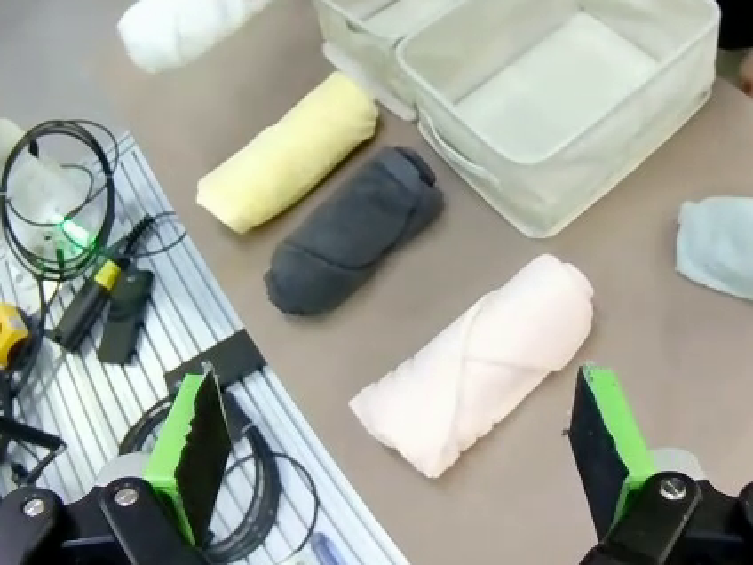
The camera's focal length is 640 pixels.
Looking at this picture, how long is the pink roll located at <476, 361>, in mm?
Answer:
221 millimetres
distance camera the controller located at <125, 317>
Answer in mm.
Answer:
893 millimetres
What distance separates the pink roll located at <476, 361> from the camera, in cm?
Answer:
51.4 centimetres
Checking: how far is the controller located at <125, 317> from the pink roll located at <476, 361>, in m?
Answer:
0.612 metres
